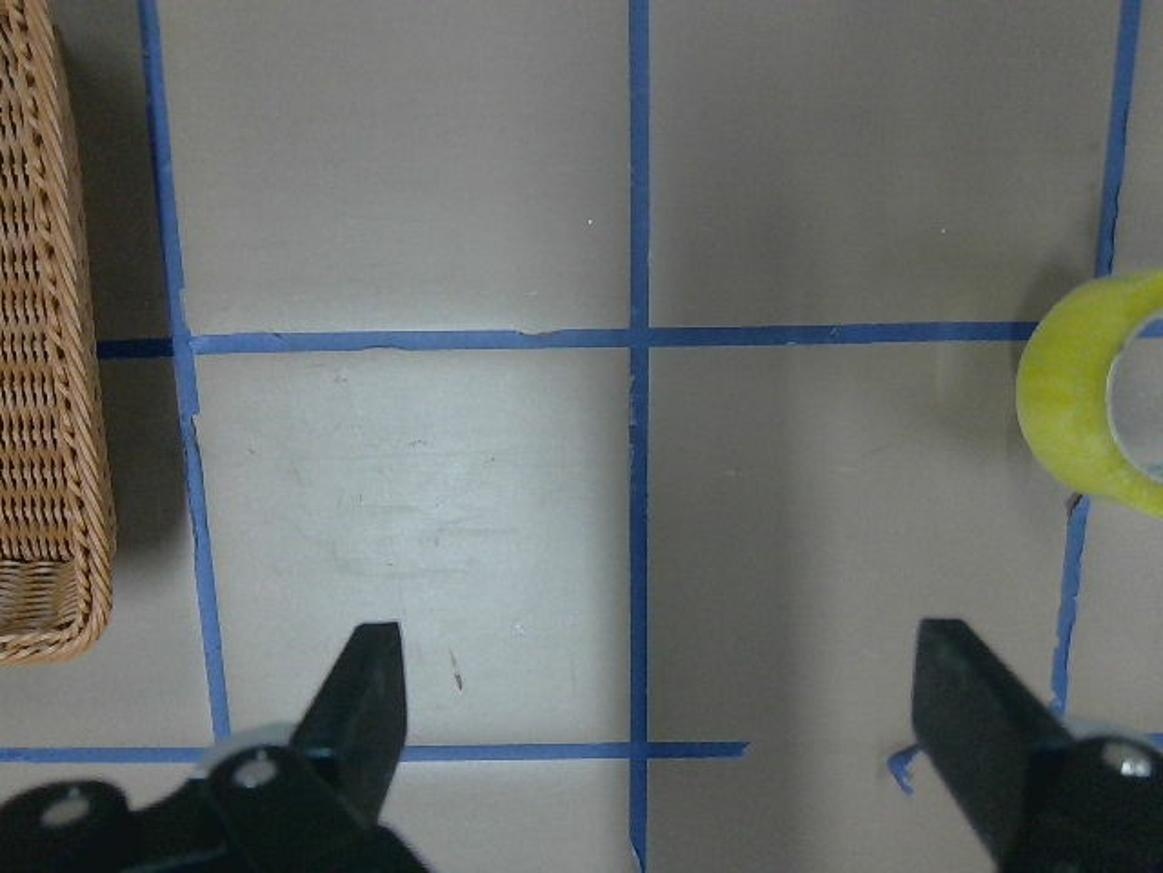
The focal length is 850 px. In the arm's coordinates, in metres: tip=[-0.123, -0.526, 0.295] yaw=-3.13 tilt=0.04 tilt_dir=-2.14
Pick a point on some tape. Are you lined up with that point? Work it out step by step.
Tape: at (1076, 344)
Where the gripper would land: (618, 412)
Gap right in the picture ≈ 0.208 m
Gap up in the picture ≈ 0.037 m
Picture right, in the arm's axes = (cos(yaw), sin(yaw)) = (cos(-3.13), sin(-3.13)) = (-1.000, -0.012)
Picture up, in the arm's axes = (-sin(yaw), cos(yaw)) = (0.012, -1.000)
Move = gap right × picture right + gap up × picture up = 0.208 × (-1.000, -0.012) + 0.037 × (0.012, -1.000) = (-0.208, -0.039) m
New position = tip + move = (-0.123, -0.526) + (-0.208, -0.039) = (-0.331, -0.565) m
Distance to move = √((-0.208)² + (-0.039)²) = 0.212 m
Lined up (within 0.02 m)? 0.212 ≥ 0.02, so no
